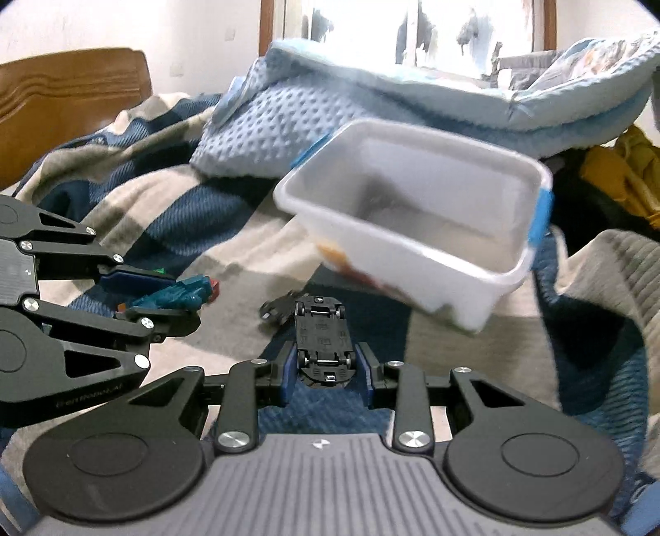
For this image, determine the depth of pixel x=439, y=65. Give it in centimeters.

216.5

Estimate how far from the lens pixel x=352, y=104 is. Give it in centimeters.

42.8

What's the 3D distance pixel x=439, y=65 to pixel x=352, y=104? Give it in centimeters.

257.9

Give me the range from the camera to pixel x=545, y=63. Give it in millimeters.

653

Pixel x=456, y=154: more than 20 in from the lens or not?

No.

